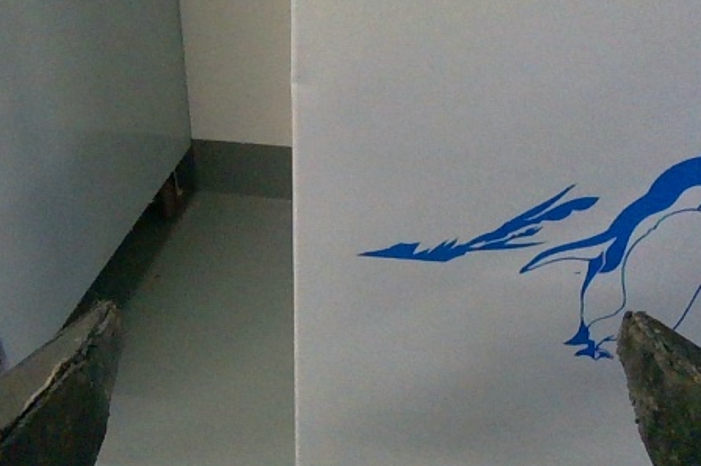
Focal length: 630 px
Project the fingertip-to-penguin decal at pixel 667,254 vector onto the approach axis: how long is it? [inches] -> 6.7
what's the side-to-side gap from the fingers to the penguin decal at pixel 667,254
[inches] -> 6.4 to the right
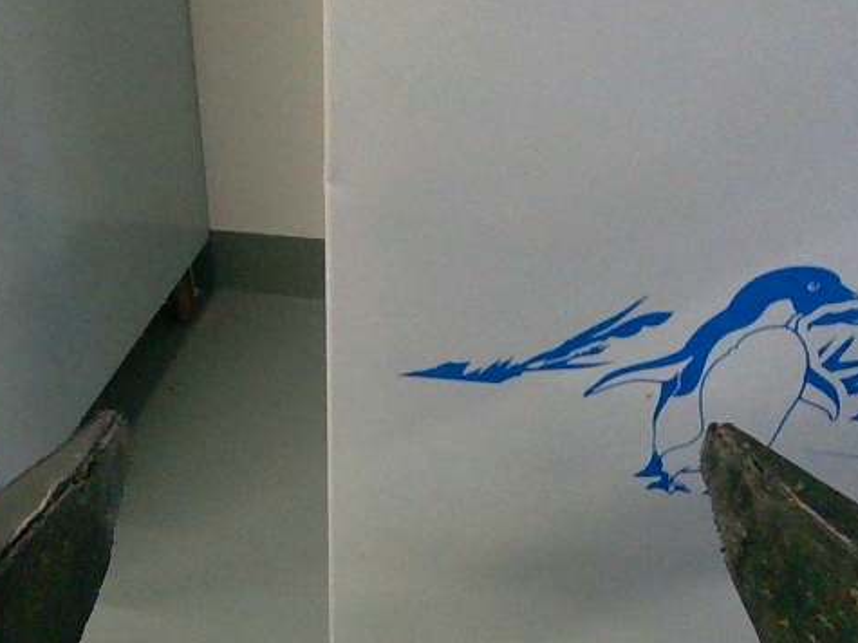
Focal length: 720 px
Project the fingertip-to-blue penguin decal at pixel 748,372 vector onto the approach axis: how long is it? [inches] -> 6.4
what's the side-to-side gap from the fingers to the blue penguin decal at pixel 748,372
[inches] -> 6.1 to the right
